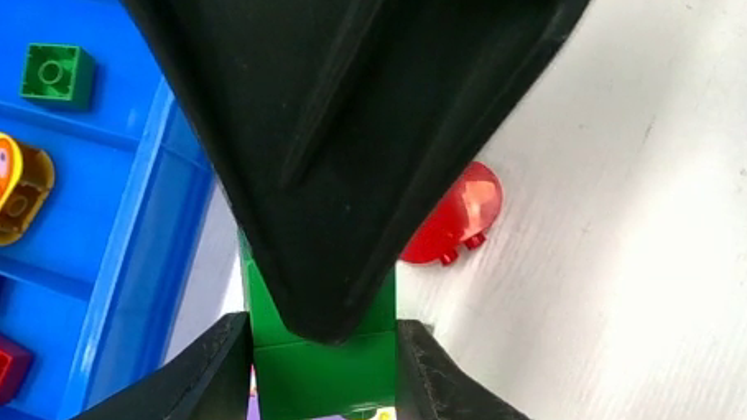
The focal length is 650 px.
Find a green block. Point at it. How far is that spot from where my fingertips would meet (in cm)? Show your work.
Where the fingertips would meet: at (322, 332), depth ≈ 14.9 cm
Green block: at (60, 71), depth ≈ 36.9 cm
Forward = object depth − fingertip depth = 36.9 − 14.9 = 22.0 cm
Right of the fingertips ≈ -15.9 cm
Down from the fingertips ≈ -12.5 cm
Distance = √(forward² + right² + down²) = √(22.0² + (-15.9)² + (-12.5)²) = 29.9 cm
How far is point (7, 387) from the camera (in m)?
0.36
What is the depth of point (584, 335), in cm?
33.5
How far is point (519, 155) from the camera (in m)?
0.34
